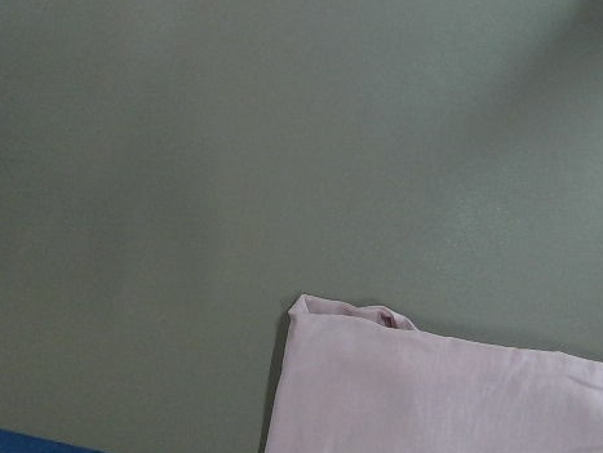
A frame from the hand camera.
lens-to-spot at (146,338) distance:
11.1 in.
the spot at (39,177) observed depth:
11.4 in.
straight-line distance the spot at (518,149) to the spot at (38,145):
10.4 in.
d(the spot at (39,177), the spot at (519,423)):
10.7 in.
the spot at (518,149) depth value:
14.0 in.
sensor-to-spot at (18,49) distance:
11.9 in.
measured depth of the spot at (38,145):
11.6 in.
